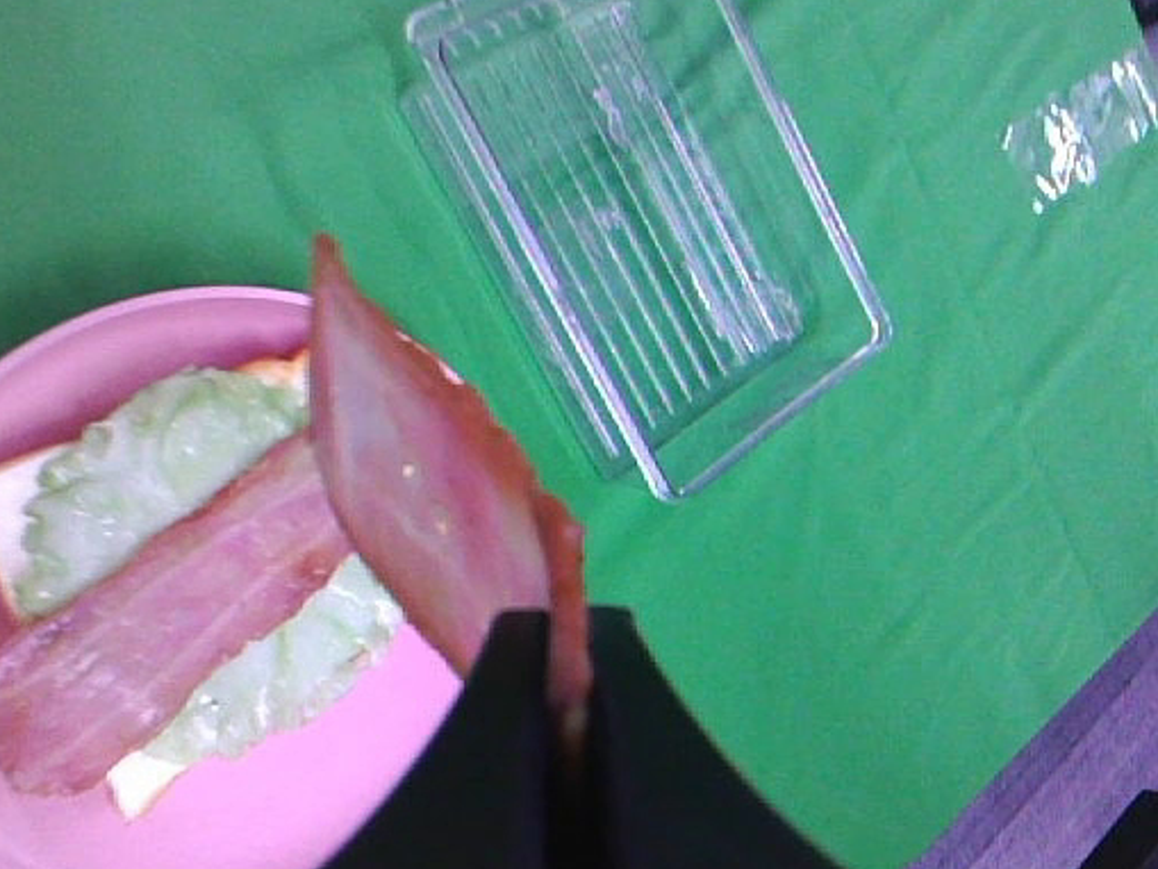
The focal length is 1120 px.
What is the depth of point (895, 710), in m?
0.506
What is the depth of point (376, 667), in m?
0.379
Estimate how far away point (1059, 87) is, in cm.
60.3
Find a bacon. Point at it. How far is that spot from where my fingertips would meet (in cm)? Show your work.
Where the fingertips would meet: at (552, 688), depth ≈ 12.1 cm
Bacon: at (85, 683), depth ≈ 31.6 cm
Forward = object depth − fingertip depth = 31.6 − 12.1 = 19.5 cm
Right of the fingertips ≈ -13.1 cm
Down from the fingertips ≈ 4.9 cm
Total distance = √(forward² + right² + down²) = √(19.5² + (-13.1)² + 4.9²) = 24.0 cm
